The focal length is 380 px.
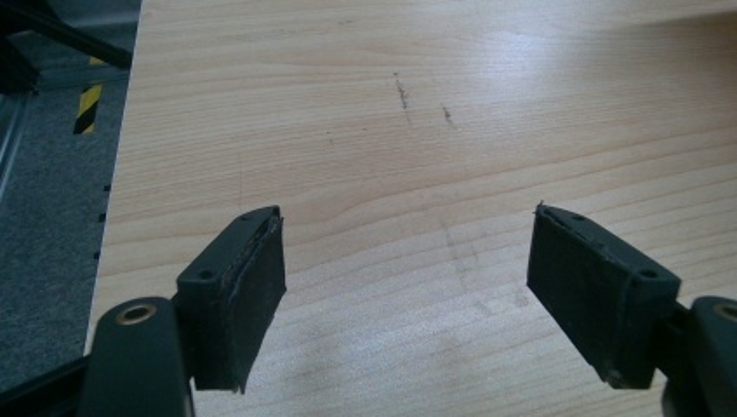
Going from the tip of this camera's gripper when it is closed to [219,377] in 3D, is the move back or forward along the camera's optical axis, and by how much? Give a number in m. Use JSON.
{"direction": "back", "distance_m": 0.042}

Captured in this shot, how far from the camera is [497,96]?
215 millimetres

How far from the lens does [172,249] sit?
0.165 m

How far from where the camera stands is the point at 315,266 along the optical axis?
0.529 feet

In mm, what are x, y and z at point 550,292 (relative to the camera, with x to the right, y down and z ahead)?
(45, 21, 94)

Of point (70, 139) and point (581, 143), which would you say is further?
point (70, 139)

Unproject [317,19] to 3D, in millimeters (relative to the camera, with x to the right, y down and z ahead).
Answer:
(-35, -127, 253)

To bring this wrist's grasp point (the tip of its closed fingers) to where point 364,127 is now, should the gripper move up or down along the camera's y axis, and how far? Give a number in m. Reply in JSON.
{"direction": "up", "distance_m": 0.051}

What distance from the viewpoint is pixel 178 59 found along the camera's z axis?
0.231 metres

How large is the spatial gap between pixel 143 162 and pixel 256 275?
14.6cm

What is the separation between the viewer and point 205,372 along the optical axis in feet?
0.233

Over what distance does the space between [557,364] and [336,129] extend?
0.483 ft

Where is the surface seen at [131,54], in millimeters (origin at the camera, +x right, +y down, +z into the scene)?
(-691, -449, 1088)

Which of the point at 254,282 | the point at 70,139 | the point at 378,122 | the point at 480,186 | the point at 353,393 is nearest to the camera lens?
the point at 254,282

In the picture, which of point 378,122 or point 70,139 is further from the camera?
point 70,139

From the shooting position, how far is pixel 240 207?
0.176 meters

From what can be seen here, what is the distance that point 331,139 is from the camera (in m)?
0.198

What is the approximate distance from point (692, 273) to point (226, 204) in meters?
0.207

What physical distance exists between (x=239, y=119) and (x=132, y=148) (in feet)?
0.183

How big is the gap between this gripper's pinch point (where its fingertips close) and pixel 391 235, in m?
0.055

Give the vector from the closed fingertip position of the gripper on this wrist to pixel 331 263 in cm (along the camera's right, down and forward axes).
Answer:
(-2.6, 1.6, 4.8)

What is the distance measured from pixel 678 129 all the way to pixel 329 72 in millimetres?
196

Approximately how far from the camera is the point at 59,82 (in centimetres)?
112.0

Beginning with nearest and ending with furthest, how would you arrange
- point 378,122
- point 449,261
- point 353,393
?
1. point 353,393
2. point 449,261
3. point 378,122

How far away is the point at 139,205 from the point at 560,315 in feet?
0.586

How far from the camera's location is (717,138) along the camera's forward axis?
0.652 ft
